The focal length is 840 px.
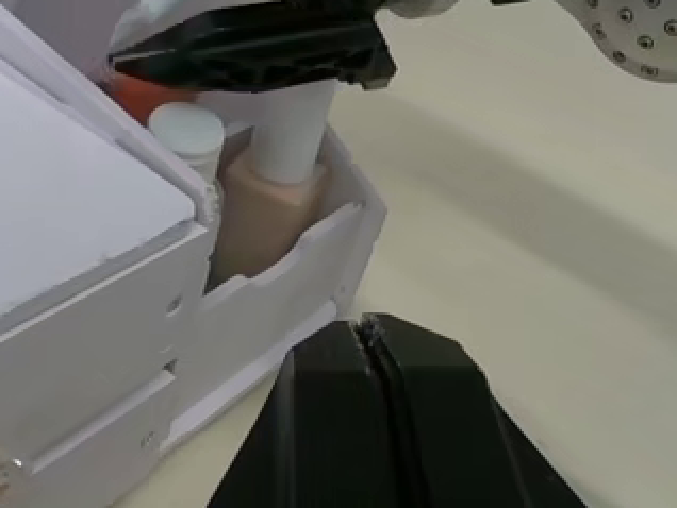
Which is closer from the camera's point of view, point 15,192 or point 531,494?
point 531,494

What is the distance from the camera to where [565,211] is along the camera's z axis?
0.49 meters

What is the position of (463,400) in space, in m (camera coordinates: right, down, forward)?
(0.011, 0.013, 0.075)

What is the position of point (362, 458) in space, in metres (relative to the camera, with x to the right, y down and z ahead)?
(0.002, 0.017, 0.069)

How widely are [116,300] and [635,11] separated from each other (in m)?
0.20

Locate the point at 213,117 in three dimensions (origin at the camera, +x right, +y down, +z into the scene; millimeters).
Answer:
(-38, -41, 253)

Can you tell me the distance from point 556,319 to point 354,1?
0.699ft

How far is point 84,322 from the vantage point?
0.20 metres

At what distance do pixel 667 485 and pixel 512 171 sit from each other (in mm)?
218

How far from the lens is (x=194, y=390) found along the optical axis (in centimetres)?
30.5

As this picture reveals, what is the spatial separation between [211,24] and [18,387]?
12.3 cm

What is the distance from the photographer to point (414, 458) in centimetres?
6.9

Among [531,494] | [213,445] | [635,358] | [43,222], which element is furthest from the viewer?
[635,358]

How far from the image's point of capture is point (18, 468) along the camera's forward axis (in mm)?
211

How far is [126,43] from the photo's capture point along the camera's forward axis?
26.9 centimetres

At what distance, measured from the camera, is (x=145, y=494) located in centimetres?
28.2

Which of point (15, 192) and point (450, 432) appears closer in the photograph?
point (450, 432)

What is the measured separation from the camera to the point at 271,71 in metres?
0.26

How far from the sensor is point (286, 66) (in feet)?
0.86

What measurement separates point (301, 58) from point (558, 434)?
7.61 inches

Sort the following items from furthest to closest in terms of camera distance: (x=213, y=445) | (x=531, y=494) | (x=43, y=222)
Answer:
(x=213, y=445) → (x=43, y=222) → (x=531, y=494)
